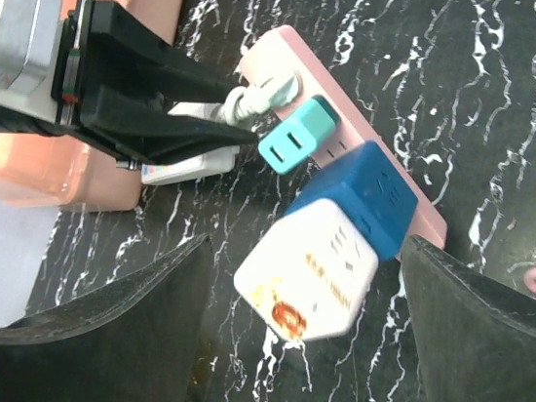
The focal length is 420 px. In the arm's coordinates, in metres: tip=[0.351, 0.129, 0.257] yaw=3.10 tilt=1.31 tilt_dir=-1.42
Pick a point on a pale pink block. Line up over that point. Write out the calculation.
Pale pink block: pixel (281, 52)
Going straight down, the gripper lands at: (482, 301)
Offset right in the picture ≈ -0.061 m
Offset up in the picture ≈ 0.150 m
Picture right, in the arm's axes = (cos(yaw), sin(yaw)) = (cos(3.10), sin(3.10)) = (-0.999, 0.042)
Picture up, in the arm's axes = (-sin(yaw), cos(yaw)) = (-0.042, -0.999)
Move = offset right * picture right + offset up * picture up = -0.061 * (-0.999, 0.042) + 0.150 * (-0.042, -0.999) = (0.055, -0.152) m
Goal = tip + move = (0.351, 0.129) + (0.055, -0.152) = (0.406, -0.023) m
Distance to move = sqrt(0.055^2 + (-0.152)^2) = 0.162 m
Lined up before the move (within 0.02 m)? 0.162 >= 0.02, so no
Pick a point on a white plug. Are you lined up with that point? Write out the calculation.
White plug: pixel (303, 276)
Going straight down, the gripper lands at: (482, 301)
Offset right in the picture ≈ -0.046 m
Offset up in the picture ≈ 0.001 m
Picture right, in the arm's axes = (cos(yaw), sin(yaw)) = (cos(3.10), sin(3.10)) = (-0.999, 0.042)
Picture up, in the arm's axes = (-sin(yaw), cos(yaw)) = (-0.042, -0.999)
Move = offset right * picture right + offset up * picture up = -0.046 * (-0.999, 0.042) + 0.001 * (-0.042, -0.999) = (0.046, -0.003) m
Goal = tip + move = (0.351, 0.129) + (0.046, -0.003) = (0.397, 0.126) m
Distance to move = sqrt(0.046^2 + (-0.003)^2) = 0.046 m
Lined up (within 0.02 m)? 0.046 >= 0.02, so no
